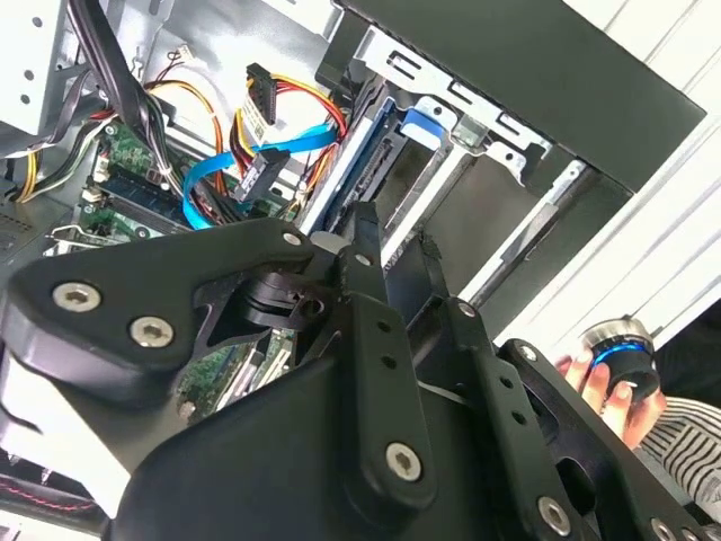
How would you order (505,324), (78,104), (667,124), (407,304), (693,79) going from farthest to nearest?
(693,79) > (78,104) > (505,324) > (667,124) > (407,304)

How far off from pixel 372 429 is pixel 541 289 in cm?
15.5

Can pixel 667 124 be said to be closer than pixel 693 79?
Yes

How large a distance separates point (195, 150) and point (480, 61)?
0.25m

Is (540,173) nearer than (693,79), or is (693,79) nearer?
(540,173)

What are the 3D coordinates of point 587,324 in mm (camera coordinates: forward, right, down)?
(430, 222, 54)

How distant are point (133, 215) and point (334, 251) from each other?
0.28 meters

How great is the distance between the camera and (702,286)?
406 millimetres

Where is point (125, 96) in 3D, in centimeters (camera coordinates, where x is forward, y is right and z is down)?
(21.2, -11.1, -8.2)

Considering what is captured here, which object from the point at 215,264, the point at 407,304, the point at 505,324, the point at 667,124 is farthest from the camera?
the point at 505,324

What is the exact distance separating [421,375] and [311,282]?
0.04 m

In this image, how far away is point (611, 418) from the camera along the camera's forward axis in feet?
1.29

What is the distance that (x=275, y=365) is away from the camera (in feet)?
1.39

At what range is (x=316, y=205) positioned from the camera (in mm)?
209

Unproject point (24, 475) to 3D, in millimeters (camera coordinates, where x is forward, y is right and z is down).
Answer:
(317, -239, 148)

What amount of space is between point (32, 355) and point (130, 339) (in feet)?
0.04

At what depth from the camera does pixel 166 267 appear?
3.16 inches

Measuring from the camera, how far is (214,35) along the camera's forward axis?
301 millimetres

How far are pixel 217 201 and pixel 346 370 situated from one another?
0.23m

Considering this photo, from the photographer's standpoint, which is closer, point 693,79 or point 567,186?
point 567,186

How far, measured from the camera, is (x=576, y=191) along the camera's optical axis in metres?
0.18

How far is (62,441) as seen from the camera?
0.06 m

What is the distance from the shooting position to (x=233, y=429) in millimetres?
64
